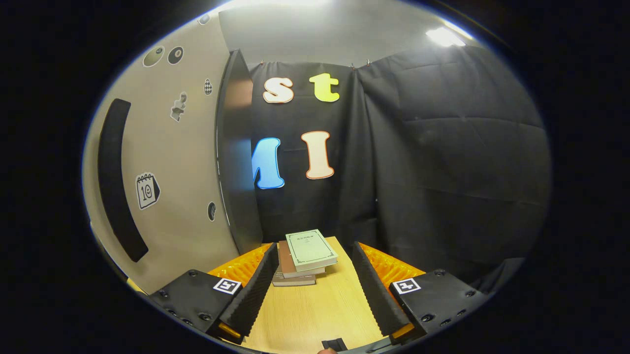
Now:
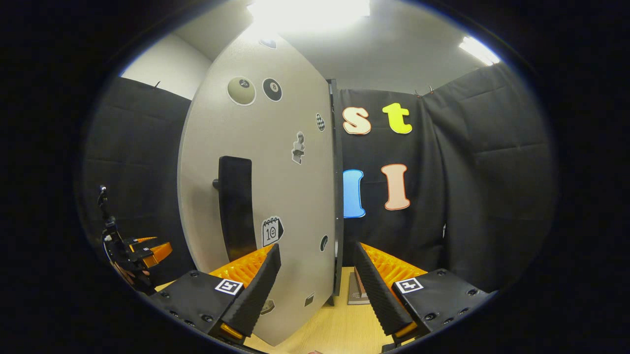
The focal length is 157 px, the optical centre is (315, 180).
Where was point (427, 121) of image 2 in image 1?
[358, 91]
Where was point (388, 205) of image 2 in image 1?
[309, 174]
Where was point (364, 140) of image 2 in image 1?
[285, 109]
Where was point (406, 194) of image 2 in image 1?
[329, 163]
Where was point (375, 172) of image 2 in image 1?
[295, 140]
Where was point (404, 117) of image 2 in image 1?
[333, 86]
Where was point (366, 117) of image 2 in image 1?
[290, 86]
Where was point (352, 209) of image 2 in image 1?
[269, 178]
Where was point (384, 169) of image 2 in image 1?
[304, 136]
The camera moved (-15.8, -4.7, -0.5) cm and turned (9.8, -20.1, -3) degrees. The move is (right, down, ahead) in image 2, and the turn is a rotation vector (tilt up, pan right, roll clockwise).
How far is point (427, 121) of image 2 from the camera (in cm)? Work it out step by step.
Same point in image 1: (358, 91)
Lens distortion: too large to triangulate
Depth by eye ≈ 84.0 cm
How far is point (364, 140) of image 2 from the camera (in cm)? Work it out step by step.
Same point in image 1: (285, 109)
Lens distortion: too large to triangulate
Depth by eye ≈ 90.6 cm
